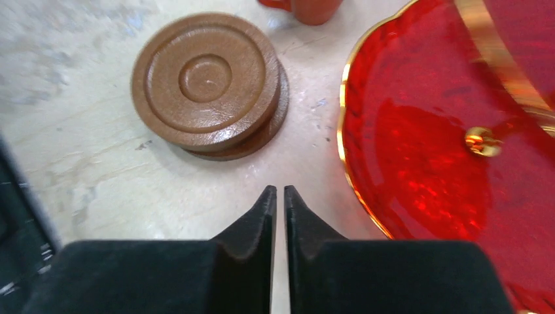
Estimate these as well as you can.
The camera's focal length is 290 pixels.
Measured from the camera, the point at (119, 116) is 23.9 centimetres away.
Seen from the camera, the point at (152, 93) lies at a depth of 20.4 centimetres.
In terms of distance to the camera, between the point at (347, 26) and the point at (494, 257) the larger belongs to the point at (347, 26).
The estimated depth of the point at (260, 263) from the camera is 6.3 centimetres.
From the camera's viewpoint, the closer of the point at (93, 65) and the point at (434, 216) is the point at (434, 216).
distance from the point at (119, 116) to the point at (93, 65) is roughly 6.1 centimetres
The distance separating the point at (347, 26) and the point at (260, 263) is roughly 24.7 centimetres.
